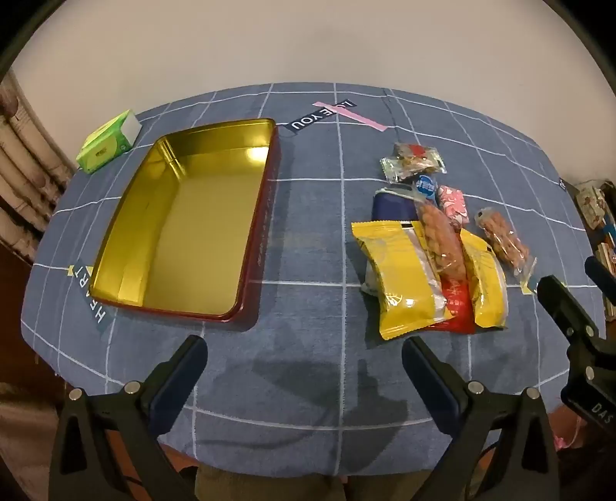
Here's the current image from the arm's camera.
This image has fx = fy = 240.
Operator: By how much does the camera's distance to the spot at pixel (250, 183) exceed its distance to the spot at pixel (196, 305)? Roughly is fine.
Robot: ~6 centimeters
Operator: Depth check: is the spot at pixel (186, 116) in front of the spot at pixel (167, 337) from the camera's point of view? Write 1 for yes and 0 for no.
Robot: 0
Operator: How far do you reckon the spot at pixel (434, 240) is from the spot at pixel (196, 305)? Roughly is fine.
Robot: ~22 centimeters
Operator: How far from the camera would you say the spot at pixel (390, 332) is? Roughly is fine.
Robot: ~16 centimeters
